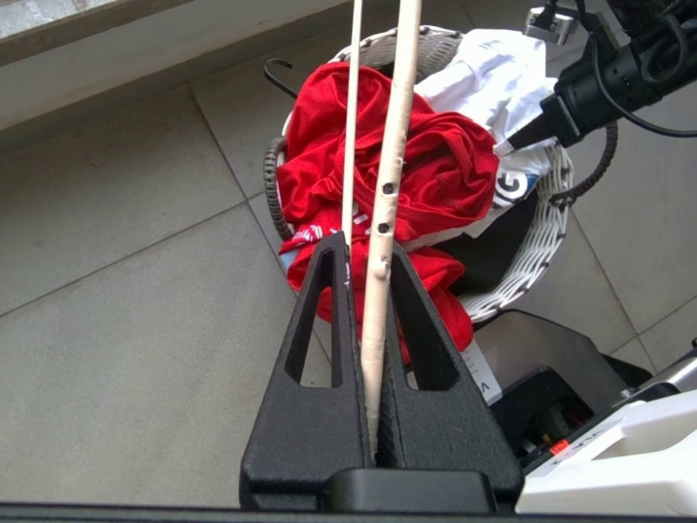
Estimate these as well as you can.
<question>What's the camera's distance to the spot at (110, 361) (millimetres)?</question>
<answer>About 762 mm.</answer>
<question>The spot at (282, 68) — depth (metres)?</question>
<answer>That's 0.894 m.</answer>
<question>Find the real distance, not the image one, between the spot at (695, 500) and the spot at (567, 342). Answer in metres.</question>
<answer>They're about 0.480 m apart.</answer>
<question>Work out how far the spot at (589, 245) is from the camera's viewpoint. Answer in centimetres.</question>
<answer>Looks like 104.2 cm.</answer>
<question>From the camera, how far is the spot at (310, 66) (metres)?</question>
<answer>Somewhere near 0.909 m.</answer>
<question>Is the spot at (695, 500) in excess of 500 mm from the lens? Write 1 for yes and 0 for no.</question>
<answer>0</answer>
